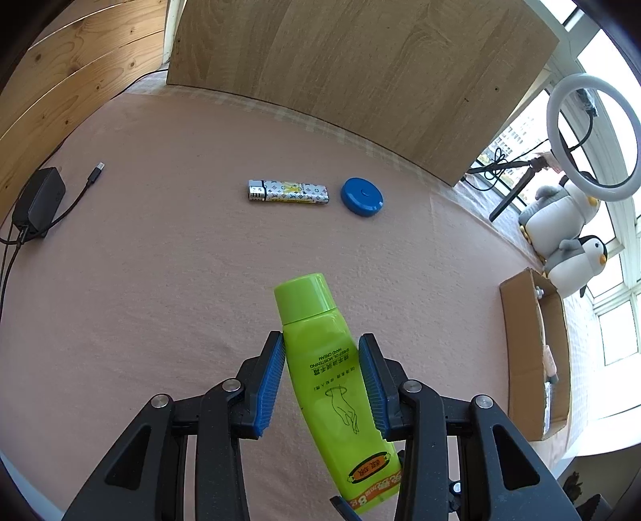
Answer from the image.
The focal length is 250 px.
What's the camera's distance to the green hand-cream tube at pixel (332, 380)? Roughly is fine.
Answer:
11 cm
Work out how far the wooden board at pixel (360, 72) is from the camera's viewpoint. Roughly is fine.
Answer:
28 cm
How far off is the open cardboard box at pixel (525, 348) from the wooden board at pixel (360, 72)? Roughly is fine.
Answer:
47 cm
How far into the scene is point (268, 97), counting from the camera? Roughly is fine.
Answer:
32 cm
How far is the green cap at pixel (304, 299) from me, looking through this camera? Roughly is fine.
Answer:
12 cm
Give me the depth of the open cardboard box at pixel (525, 348). Roughly is fine.
Answer:
25 cm
